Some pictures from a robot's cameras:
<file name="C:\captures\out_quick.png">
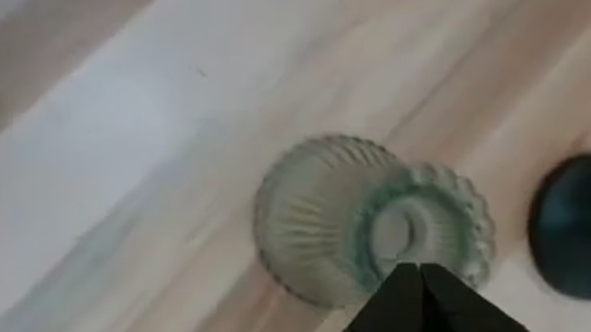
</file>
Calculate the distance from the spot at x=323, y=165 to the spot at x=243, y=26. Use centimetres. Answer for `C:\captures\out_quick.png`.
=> Approximately 6.6 cm.
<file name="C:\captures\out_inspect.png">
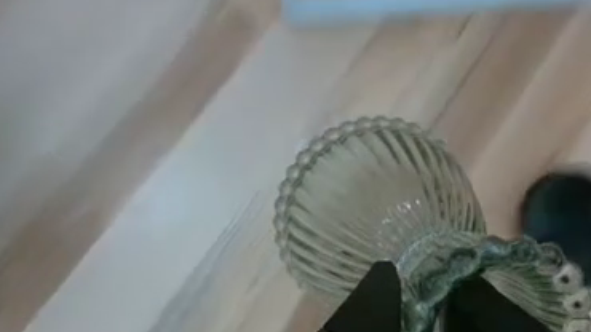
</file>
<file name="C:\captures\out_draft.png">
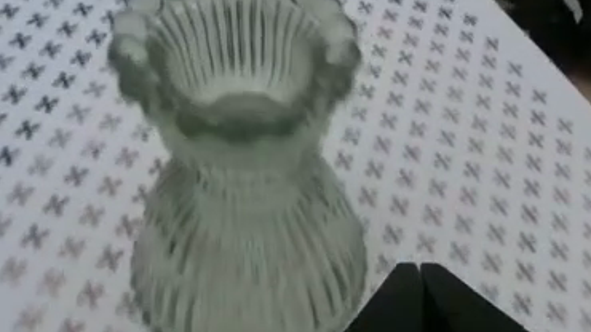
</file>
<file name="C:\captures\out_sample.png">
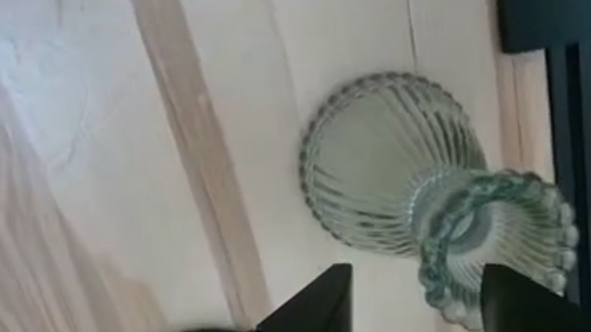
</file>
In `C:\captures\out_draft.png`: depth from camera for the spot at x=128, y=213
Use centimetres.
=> Approximately 17.4 cm.
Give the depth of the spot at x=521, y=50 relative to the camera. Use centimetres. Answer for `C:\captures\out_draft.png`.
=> Approximately 21.8 cm.
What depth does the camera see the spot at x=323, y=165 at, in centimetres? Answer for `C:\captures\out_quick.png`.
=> Approximately 22.6 cm.
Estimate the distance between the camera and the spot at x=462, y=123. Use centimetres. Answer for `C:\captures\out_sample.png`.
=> Approximately 21.2 cm.
